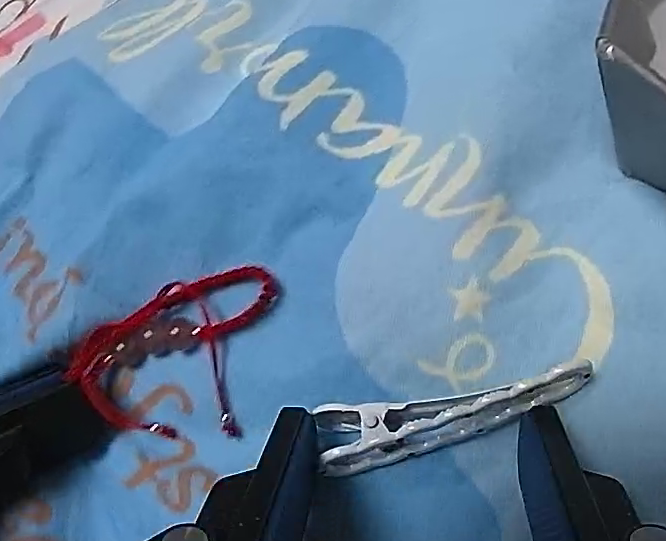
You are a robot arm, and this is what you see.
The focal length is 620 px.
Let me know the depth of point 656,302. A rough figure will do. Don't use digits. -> Ten centimetres
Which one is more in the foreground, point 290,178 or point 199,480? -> Point 199,480
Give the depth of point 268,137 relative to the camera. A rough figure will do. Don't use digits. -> Fourteen centimetres
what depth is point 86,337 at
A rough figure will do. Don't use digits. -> Twelve centimetres
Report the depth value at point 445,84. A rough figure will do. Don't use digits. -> Fourteen centimetres
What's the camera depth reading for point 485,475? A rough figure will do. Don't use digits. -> Ten centimetres
